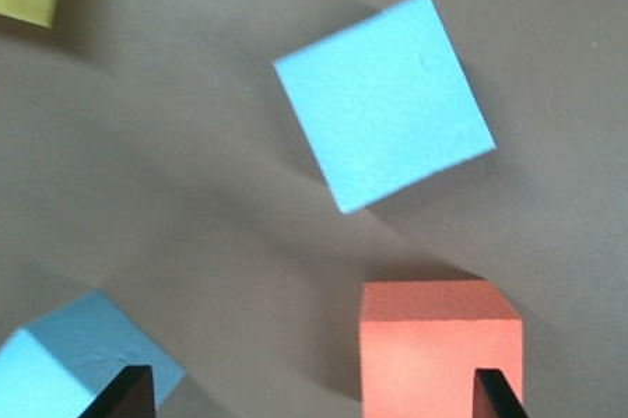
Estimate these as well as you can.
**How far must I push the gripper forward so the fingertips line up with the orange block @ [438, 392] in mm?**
37 millimetres

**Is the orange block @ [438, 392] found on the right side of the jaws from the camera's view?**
Yes

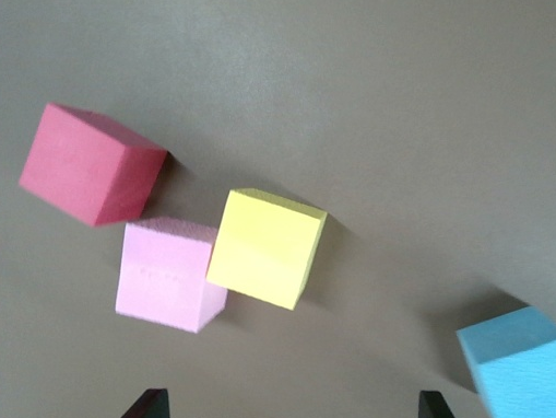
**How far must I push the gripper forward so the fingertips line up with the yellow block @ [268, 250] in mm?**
112 millimetres

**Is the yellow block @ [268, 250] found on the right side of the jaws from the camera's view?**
No

